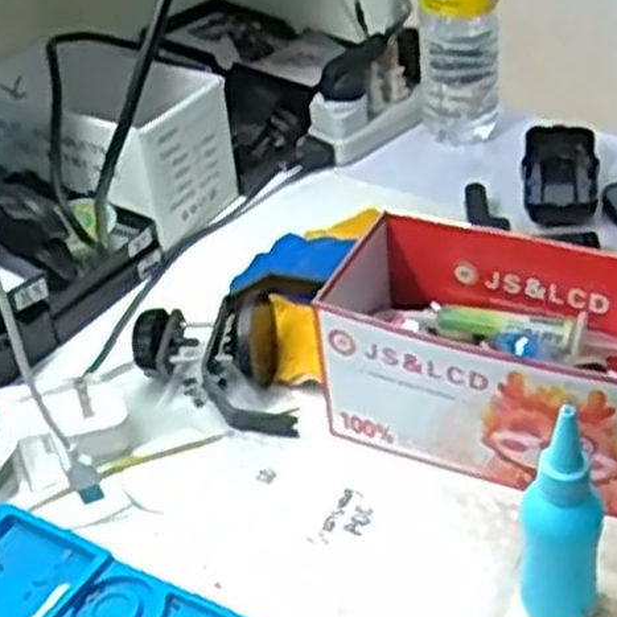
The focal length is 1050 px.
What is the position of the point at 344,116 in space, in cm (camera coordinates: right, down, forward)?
(2.9, -15.2, 84.2)

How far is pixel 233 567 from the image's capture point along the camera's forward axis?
52.0 cm

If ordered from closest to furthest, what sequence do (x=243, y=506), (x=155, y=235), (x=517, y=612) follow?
1. (x=517, y=612)
2. (x=243, y=506)
3. (x=155, y=235)

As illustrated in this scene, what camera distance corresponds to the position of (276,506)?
0.536 m

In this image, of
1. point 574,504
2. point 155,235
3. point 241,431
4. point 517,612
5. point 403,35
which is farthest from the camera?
point 403,35

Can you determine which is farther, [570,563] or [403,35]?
[403,35]

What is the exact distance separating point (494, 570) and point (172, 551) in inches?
6.39

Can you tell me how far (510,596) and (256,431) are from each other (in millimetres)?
180

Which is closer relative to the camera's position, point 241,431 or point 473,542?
point 473,542

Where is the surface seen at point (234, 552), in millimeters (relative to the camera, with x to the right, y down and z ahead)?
(-37, 122, 524)

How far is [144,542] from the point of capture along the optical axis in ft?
1.779

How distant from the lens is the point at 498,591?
49.7 centimetres

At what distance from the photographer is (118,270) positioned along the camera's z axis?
72.3 centimetres

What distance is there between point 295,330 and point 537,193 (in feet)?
0.774

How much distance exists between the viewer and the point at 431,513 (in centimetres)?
52.7

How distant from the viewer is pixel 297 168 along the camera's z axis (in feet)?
2.683

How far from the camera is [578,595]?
0.457 metres

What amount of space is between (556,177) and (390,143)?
0.134m

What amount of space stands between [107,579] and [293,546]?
0.094 meters

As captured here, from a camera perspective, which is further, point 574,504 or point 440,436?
point 440,436

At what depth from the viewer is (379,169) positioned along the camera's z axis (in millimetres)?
847

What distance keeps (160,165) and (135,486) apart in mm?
249

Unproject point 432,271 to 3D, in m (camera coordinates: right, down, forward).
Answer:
(0.073, -0.022, 0.615)
